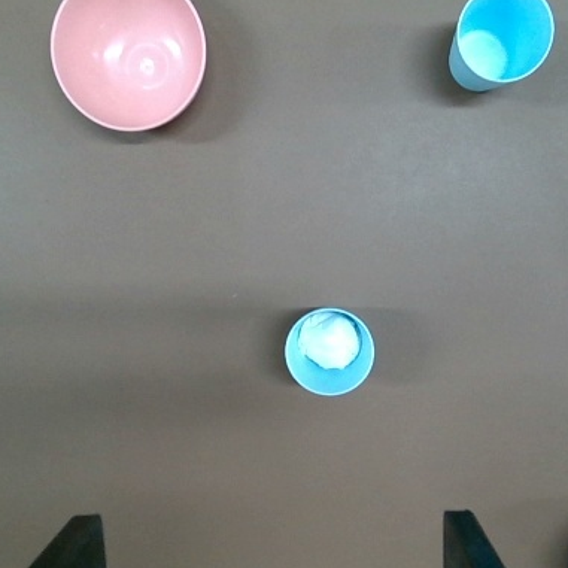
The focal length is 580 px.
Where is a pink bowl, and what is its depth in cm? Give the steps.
Pixel: (128, 49)
Opposite edges: (51, 48), (204, 48)
Size in the image = 204 - 51 = 153 px
True size: about 13.1 cm
Distance from the camera = focal length * true size / size in the image = 580 * 13.1 / 153 = 49.7 cm
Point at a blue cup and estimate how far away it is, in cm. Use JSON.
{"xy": [504, 38], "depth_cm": 51.5}
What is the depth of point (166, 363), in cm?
58.4
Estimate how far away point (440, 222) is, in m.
0.56
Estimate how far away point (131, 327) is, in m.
0.58
